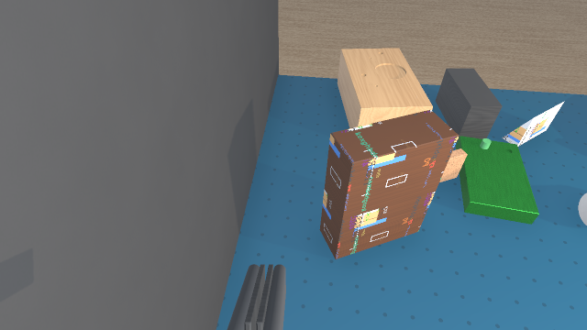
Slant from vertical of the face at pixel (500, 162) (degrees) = 90
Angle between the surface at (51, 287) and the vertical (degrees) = 0
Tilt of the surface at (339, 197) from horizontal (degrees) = 90
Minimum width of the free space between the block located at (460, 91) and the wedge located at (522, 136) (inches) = 1.2
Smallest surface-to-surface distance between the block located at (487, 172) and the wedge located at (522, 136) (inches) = 1.0
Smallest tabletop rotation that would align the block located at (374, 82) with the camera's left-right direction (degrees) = 86
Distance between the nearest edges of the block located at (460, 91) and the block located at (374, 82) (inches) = 2.4
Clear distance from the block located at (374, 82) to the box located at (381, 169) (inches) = 5.0
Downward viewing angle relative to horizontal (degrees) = 44
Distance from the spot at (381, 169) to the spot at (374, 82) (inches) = 11.2
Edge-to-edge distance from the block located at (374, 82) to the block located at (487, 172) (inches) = 2.2
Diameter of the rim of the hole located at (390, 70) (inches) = 2.1
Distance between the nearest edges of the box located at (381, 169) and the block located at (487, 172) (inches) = 3.1
